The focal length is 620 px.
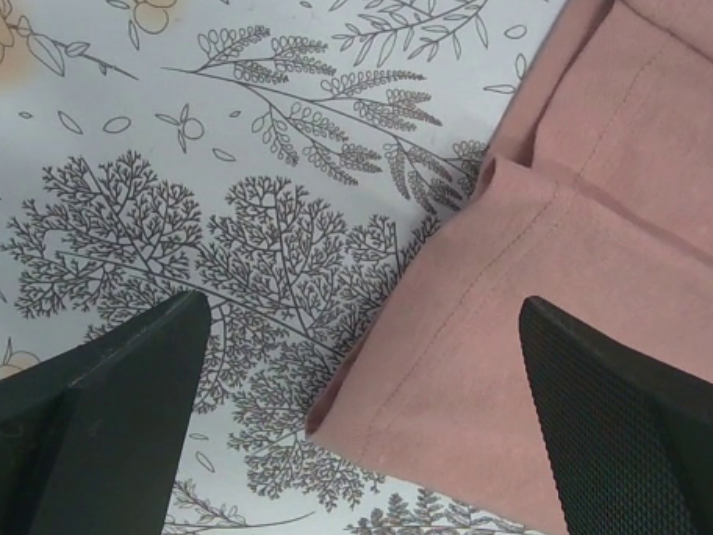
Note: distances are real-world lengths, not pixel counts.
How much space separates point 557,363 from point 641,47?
0.103 m

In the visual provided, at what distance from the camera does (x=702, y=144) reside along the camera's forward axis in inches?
7.23

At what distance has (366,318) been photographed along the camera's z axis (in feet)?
0.629

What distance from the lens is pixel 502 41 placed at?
0.168 meters

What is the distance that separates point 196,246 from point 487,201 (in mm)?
83

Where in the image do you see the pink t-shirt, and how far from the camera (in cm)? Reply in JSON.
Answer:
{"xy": [659, 136], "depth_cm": 18.1}

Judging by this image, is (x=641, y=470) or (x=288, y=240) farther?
(x=288, y=240)

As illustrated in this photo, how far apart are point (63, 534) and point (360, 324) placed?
0.116 m

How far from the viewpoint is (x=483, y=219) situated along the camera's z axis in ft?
0.550

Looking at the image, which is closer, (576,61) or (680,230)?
(576,61)

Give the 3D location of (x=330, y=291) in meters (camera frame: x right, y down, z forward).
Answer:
(-0.008, 0.007, 0.187)

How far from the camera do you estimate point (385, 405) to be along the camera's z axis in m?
0.193

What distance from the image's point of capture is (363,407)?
18.9 centimetres

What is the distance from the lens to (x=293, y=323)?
0.189 meters

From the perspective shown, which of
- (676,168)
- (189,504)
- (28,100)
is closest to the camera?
(28,100)

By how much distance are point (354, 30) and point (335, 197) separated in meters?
0.047

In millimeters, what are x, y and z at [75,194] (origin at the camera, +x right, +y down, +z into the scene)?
(-77, -20, 169)

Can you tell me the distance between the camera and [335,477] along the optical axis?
21.0 centimetres
